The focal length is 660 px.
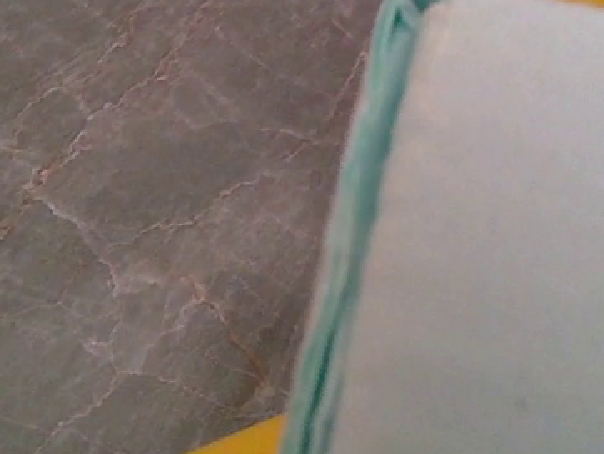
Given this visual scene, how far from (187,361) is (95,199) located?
5.9cm

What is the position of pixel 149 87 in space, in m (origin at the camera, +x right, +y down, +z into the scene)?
(-0.054, -0.050, 0.236)

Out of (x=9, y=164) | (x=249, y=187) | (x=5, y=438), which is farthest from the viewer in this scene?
(x=249, y=187)

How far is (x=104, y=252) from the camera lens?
210 millimetres

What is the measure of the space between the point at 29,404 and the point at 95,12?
0.136 m

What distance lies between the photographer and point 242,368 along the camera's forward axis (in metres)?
0.209

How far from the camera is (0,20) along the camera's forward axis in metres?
0.228

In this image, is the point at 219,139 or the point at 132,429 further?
the point at 219,139

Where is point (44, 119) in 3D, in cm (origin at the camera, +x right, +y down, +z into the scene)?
(-8.4, -3.5, 22.0)

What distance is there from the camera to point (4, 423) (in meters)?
0.185

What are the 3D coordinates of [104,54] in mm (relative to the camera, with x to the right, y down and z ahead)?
(-70, -61, 235)

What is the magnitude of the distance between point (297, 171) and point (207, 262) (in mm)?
49

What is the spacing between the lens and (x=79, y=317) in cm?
20.0

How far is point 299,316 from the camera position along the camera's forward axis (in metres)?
0.221

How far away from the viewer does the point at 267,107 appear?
248 millimetres

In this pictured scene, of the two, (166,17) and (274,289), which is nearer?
(274,289)

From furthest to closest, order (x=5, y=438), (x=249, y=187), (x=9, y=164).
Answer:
(x=249, y=187) → (x=9, y=164) → (x=5, y=438)

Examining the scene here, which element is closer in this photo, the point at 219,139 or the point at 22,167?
the point at 22,167

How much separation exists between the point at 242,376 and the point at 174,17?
0.136 m

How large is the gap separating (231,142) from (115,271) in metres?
0.061

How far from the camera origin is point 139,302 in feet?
0.679

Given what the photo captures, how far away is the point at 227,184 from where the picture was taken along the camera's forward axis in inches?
9.10
